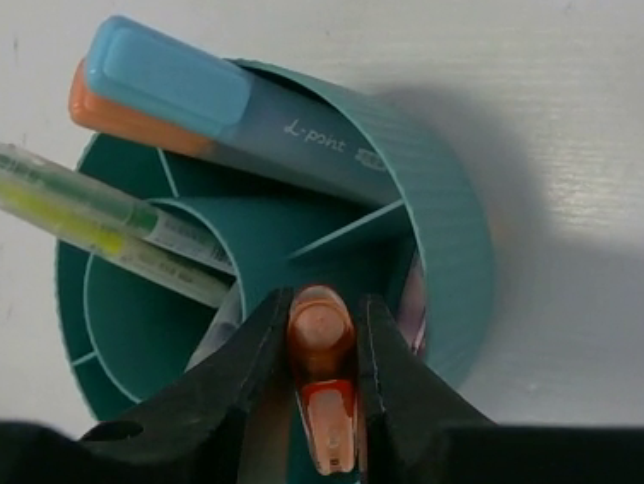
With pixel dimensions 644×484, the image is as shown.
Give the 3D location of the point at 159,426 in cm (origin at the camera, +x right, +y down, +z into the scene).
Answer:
(-1.8, 2.1, 7.7)

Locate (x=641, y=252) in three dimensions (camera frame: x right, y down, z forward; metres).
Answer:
(0.116, 0.004, 0.239)

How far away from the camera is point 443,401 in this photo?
0.09 metres

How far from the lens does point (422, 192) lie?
0.19 metres

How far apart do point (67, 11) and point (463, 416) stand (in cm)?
36.8

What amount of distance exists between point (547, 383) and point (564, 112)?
4.14 inches

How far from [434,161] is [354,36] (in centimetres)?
10.1

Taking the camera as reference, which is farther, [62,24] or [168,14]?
[62,24]

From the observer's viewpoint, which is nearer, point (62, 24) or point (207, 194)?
point (207, 194)

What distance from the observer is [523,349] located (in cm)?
26.3

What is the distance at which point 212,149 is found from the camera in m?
0.21

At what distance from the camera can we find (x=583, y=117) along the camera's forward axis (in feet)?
0.81

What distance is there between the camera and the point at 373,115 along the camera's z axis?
0.671ft

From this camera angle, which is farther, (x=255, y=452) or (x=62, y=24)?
(x=62, y=24)

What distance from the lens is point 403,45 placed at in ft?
0.92

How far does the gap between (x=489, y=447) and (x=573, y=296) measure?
9.28 inches

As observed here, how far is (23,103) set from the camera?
1.310 ft
